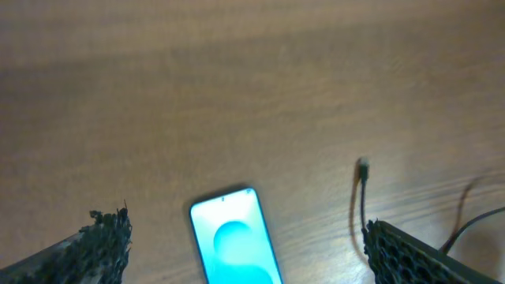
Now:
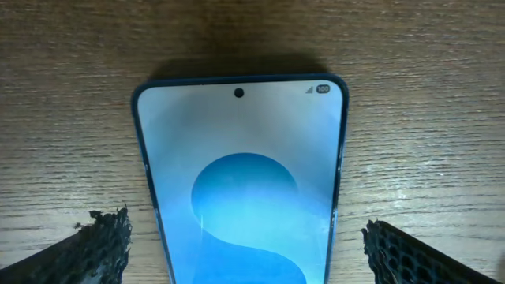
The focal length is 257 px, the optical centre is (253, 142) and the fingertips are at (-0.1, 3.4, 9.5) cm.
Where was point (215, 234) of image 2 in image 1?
[226, 261]
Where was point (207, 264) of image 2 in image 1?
[225, 276]
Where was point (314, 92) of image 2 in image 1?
[246, 193]
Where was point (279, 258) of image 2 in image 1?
[256, 269]
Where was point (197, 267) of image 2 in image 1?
[221, 279]
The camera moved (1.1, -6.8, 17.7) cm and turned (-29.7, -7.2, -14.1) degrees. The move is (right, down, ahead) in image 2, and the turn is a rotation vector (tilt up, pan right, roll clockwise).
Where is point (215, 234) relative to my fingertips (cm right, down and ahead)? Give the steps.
Match in image 1: (226, 261)
Lens distortion: small
With the camera's turn undone = (226, 261) rotated by (29.7, 7.2, 14.1) degrees = (250, 116)
Parallax in y = 116 - 234 = -118 px
Pixels from centre = 116 - 142 = -26 px
Depth = (focal length × move down - pixels from centre × move ahead) / parallax = (257 × (-6.8) - (-26) × 17.7) / (-118) = (-1747.6 - (-460.2)) / (-118) = -1287.4 / (-118) = 10.9 cm
Right of the camera = (x - centre x) × depth / focal length = (215 - 253) × 10.9 / 257 = -1.6 cm
Down from the camera = (y - centre y) × depth / focal length = (234 - 142) × 10.9 / 257 = 3.9 cm
From the fingertips = (right, down, depth) - fingertips = (-1.6, 3.9, 10.9) - (-0.1, 3.4, 9.5) = (-1.5, 0.5, 1.4) cm
Between the fingers? maybe
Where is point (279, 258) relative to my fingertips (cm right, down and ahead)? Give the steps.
Match in image 1: (256, 269)
Lens distortion: small
With the camera's turn undone = (256, 269) rotated by (29.7, 7.2, 14.1) degrees = (274, 129)
Parallax in y = 129 - 258 = -129 px
Pixels from centre = 129 - 142 = -13 px
Depth = (focal length × move down - pixels from centre × move ahead) / parallax = (257 × (-6.8) - (-13) × 17.7) / (-129) = (-1747.6 - (-230.1)) / (-129) = -1517.5 / (-129) = 11.8 cm
Right of the camera = (x - centre x) × depth / focal length = (279 - 253) × 11.8 / 257 = 1.2 cm
Down from the camera = (y - centre y) × depth / focal length = (258 - 142) × 11.8 / 257 = 5.3 cm
From the fingertips = (right, down, depth) - fingertips = (1.2, 5.3, 11.8) - (-0.1, 3.4, 9.5) = (1.3, 1.9, 2.3) cm
Between the fingers? no
